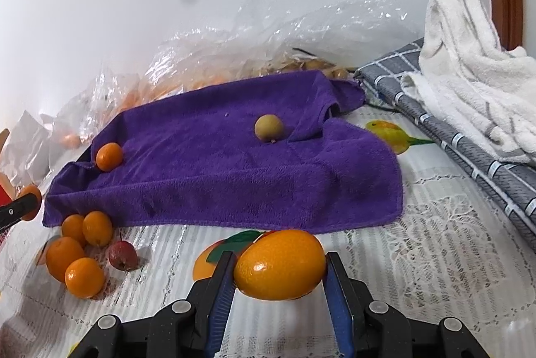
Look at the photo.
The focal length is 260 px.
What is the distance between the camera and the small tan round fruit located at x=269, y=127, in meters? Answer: Approx. 0.237 meters.
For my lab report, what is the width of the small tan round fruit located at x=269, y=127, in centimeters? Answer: Approx. 2.9 centimeters.
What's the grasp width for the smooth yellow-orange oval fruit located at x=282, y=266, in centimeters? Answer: Approx. 3.9 centimeters.
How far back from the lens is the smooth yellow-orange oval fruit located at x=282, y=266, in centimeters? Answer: Approx. 10.0 centimeters.
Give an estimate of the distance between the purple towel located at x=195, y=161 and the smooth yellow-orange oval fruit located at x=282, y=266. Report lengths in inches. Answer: Approx. 7.3 inches.
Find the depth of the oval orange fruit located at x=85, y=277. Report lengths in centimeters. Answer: Approx. 14.1 centimeters.
